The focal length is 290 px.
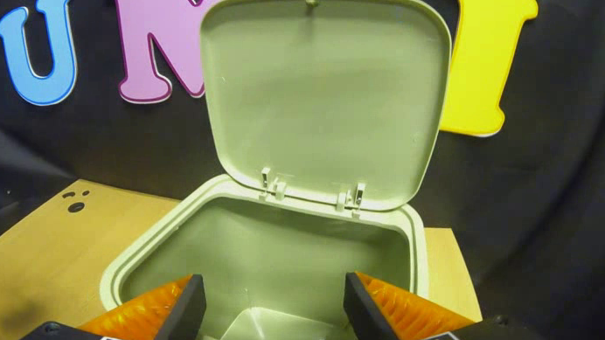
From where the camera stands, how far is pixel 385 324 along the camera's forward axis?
0.314 feet

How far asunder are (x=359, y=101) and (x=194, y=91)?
30.1 centimetres

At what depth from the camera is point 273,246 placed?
1.040ft

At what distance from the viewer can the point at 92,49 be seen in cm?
34.2

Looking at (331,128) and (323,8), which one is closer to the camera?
(323,8)

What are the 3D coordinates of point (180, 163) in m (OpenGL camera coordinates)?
(-0.243, 0.013, -0.522)

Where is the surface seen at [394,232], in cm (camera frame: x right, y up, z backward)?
(8.0, -6.0, -22.7)

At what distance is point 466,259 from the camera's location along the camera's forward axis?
617mm

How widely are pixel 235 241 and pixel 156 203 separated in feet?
1.443

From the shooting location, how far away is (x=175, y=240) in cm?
21.4

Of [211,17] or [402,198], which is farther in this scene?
[402,198]

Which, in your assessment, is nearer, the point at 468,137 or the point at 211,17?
the point at 211,17

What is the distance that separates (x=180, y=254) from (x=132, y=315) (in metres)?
0.146

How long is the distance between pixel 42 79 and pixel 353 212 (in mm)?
642

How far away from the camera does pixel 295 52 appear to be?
18.4cm

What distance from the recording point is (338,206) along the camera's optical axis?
240mm

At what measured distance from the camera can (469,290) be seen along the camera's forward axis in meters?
0.419
